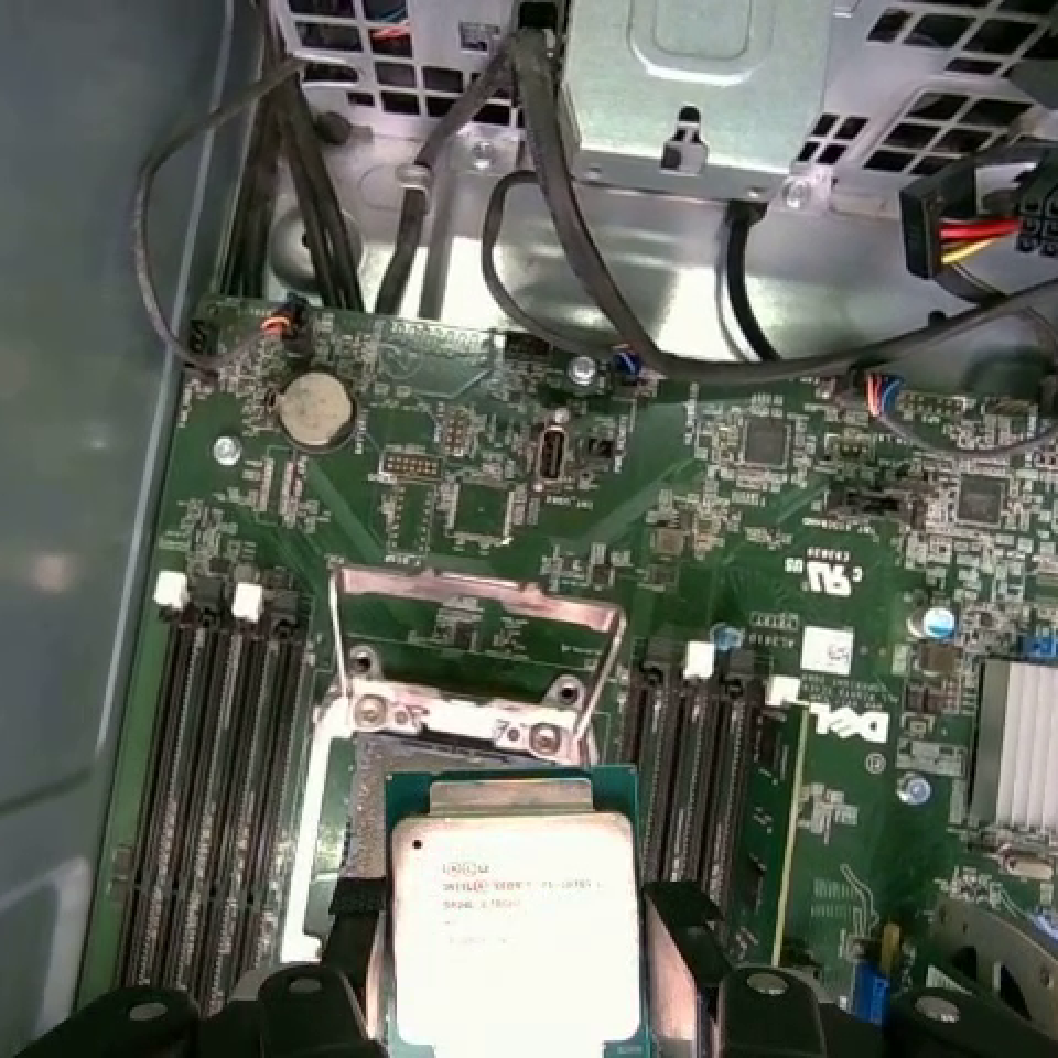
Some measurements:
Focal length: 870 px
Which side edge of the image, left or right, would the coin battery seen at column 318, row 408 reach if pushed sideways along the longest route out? right
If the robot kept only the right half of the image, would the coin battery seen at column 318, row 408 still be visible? no
